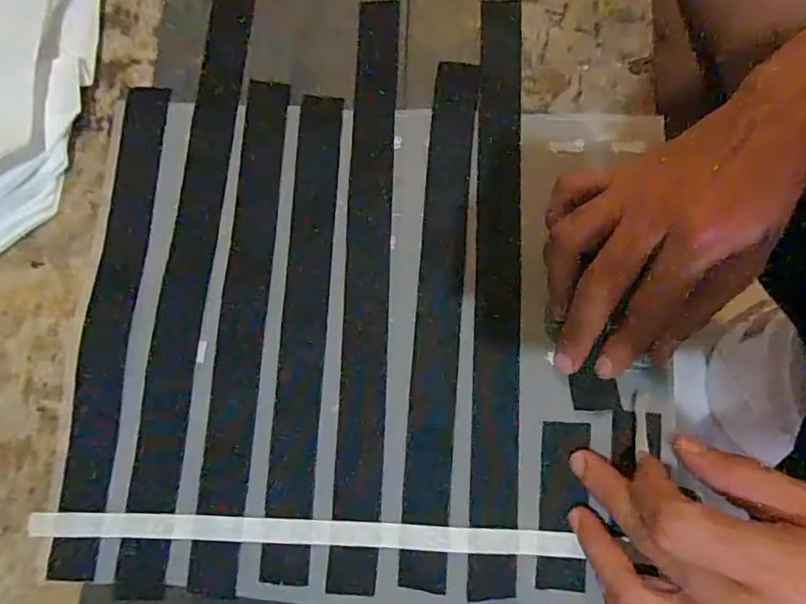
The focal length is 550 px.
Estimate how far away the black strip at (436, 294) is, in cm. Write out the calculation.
Endpoints: (456, 63), (419, 588)
True size ≈ 29.6 cm
Size in the image = sqrt((456 - 419)^2 + (588 - 63)^2) = 526 px
Distance = focal length * true size / size in the image = 550 * 29.6 / 526 = 31.0 cm
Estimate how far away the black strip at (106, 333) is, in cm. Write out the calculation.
Endpoints: (146, 87), (68, 579)
True size ≈ 28.4 cm
Size in the image = sqrt((146 - 68)^2 + (579 - 87)^2) = 498 px
Distance = focal length * true size / size in the image = 550 * 28.4 / 498 = 31.4 cm
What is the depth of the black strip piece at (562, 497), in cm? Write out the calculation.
Endpoints: (567, 422), (560, 590)
True size ≈ 8.9 cm
Size in the image = sqrt((567 - 560)^2 + (590 - 422)^2) = 168 px
Distance = focal length * true size / size in the image = 550 * 8.9 / 168 = 29.1 cm
